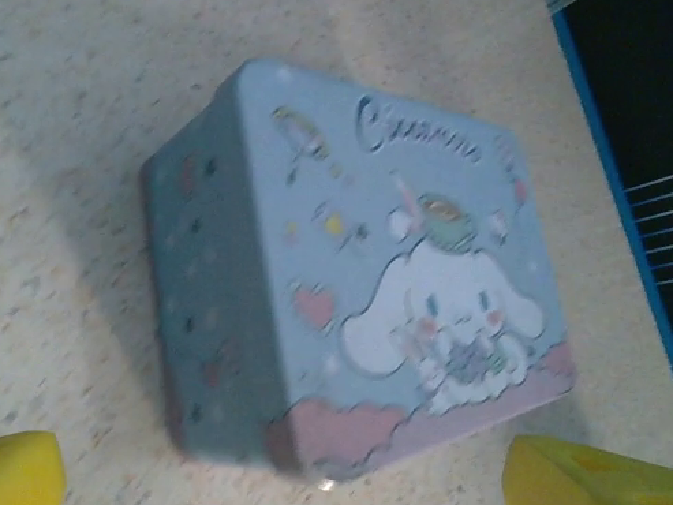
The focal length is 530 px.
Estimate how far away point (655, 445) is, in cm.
46.5
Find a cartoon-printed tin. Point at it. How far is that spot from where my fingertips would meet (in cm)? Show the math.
Where the fingertips would meet: pixel (281, 460), depth: about 9.3 cm
Cartoon-printed tin: pixel (361, 314), depth: about 16.4 cm
Ahead = object depth - fingertip depth = 16.4 - 9.3 = 7.1 cm
Right of the fingertips: about 2.5 cm
Down from the fingertips: about -1.9 cm
Distance = sqrt(ahead^2 + right^2 + down^2) = sqrt(7.1^2 + 2.5^2 + (-1.9)^2) = 7.8 cm
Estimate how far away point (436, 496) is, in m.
0.276
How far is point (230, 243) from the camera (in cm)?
16.2
